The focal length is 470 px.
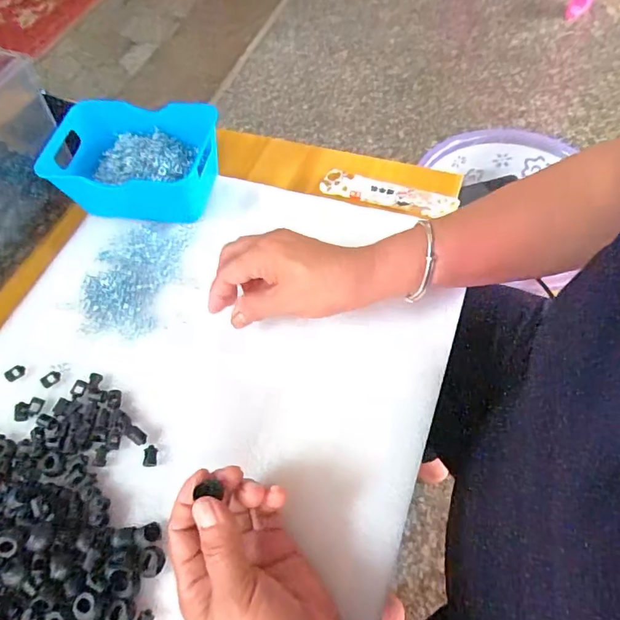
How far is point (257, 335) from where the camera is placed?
39.8cm

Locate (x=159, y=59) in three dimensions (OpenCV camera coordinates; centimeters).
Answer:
(-38.3, -63.8, 120.0)

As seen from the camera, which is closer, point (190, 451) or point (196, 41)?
point (190, 451)

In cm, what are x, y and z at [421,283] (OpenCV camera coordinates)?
(8.3, -2.0, 35.0)

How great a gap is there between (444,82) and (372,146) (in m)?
0.29

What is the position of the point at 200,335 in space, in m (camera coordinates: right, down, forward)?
(-0.092, 0.021, 0.397)

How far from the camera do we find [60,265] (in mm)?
437

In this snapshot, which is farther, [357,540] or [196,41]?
[196,41]

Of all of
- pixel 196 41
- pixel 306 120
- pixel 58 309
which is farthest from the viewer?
pixel 196 41

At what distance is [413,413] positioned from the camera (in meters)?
0.35

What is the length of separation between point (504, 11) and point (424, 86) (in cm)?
42.8

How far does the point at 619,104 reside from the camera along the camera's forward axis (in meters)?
1.21

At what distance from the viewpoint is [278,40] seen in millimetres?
1278

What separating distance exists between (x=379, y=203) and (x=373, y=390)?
0.19 metres

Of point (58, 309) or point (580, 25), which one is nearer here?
point (58, 309)

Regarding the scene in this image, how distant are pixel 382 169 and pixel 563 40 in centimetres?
123.2

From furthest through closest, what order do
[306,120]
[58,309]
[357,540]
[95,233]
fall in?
[306,120] > [95,233] > [58,309] > [357,540]

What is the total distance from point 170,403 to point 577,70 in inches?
56.92

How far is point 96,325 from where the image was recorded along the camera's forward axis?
40.8cm

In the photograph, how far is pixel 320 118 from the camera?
1.20 metres

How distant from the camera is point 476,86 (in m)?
1.27

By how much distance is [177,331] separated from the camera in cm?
39.9
